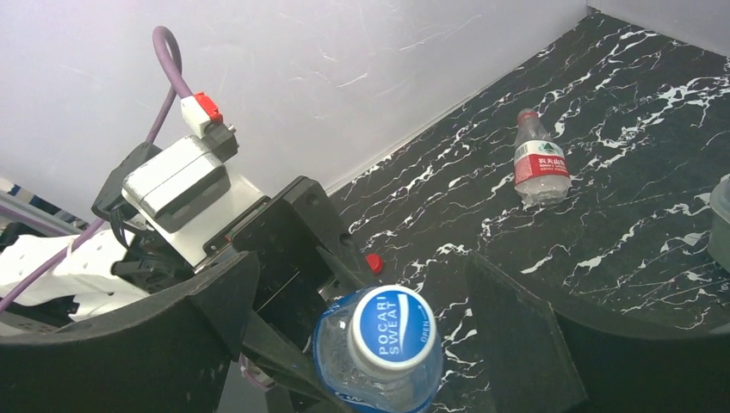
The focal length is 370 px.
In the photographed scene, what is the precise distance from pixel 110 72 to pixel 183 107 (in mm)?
463

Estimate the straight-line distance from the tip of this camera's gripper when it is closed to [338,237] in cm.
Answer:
8.2

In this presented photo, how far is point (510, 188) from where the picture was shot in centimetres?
58.3

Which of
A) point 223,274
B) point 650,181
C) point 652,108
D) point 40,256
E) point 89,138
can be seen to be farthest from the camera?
point 89,138

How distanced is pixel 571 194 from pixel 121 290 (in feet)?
1.86

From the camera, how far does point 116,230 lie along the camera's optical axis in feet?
0.85

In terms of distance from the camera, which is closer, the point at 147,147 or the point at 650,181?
the point at 147,147

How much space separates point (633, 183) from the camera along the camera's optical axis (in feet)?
1.65

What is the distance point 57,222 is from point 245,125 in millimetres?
346

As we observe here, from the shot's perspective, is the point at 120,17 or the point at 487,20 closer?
the point at 120,17

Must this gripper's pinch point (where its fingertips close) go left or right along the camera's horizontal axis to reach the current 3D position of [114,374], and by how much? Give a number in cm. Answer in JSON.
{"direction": "left", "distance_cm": 4.2}

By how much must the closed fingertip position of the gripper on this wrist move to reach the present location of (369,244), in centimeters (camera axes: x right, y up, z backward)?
(0.9, -4.0, -49.5)

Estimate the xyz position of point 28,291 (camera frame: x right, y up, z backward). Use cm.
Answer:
(-34.8, -8.4, -38.2)

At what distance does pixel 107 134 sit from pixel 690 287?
828 mm

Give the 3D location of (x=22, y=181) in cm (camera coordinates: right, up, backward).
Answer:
(-55.3, 4.6, -59.5)

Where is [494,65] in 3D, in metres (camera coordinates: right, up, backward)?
(0.262, 0.294, -0.754)

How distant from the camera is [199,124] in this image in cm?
19.4

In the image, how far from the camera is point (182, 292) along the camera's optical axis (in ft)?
0.32

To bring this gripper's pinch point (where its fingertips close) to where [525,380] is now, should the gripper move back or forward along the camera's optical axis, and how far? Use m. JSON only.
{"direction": "back", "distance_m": 0.056}

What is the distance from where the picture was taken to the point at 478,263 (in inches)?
5.17

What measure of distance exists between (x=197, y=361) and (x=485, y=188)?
565mm

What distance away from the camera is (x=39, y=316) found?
1.366ft

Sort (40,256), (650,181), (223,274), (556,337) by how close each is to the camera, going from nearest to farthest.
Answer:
(556,337) < (223,274) < (40,256) < (650,181)

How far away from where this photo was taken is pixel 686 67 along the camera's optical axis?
561mm

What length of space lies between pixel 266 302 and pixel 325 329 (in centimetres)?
7.8

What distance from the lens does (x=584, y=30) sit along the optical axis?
692 millimetres

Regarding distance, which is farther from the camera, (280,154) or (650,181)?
(280,154)
